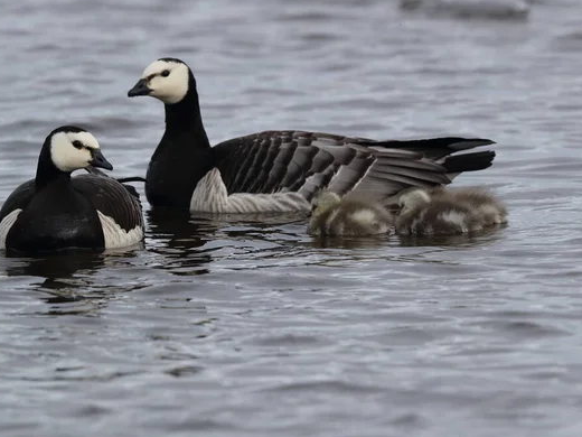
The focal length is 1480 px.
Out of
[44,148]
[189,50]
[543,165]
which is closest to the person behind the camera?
[44,148]

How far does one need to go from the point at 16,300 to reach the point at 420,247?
2.95 metres

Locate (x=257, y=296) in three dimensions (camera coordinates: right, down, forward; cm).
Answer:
(-20, 47, 895)

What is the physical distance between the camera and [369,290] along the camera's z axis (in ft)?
29.5

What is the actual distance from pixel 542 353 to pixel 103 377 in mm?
2229

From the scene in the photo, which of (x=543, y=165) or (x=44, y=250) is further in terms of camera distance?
(x=543, y=165)

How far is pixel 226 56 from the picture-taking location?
20.2 metres

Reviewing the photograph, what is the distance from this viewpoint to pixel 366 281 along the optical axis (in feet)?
30.4

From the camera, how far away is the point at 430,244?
1045 cm

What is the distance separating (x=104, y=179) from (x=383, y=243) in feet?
7.02

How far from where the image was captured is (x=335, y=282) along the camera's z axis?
9256 mm

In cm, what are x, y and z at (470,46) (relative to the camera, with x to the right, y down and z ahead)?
(246, -236, 2026)

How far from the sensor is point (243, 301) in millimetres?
8822

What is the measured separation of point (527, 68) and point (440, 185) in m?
7.16

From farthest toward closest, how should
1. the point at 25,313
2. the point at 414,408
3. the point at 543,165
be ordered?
1. the point at 543,165
2. the point at 25,313
3. the point at 414,408

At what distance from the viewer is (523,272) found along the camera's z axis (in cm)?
940

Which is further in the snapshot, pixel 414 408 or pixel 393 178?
pixel 393 178

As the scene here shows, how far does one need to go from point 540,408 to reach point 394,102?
1059 centimetres

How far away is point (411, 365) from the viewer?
7.39 metres

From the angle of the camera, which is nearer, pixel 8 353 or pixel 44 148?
pixel 8 353

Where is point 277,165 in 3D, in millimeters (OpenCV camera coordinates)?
(-114, -432, 12025)

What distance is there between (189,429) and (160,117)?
10.6 meters

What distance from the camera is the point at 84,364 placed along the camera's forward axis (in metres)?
7.53
